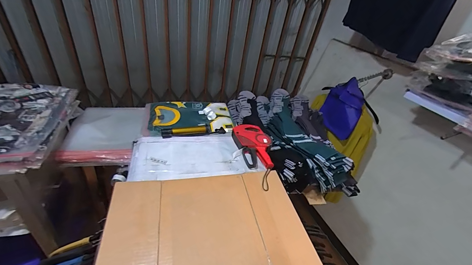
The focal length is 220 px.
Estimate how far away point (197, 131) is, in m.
0.89
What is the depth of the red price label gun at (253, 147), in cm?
85.8
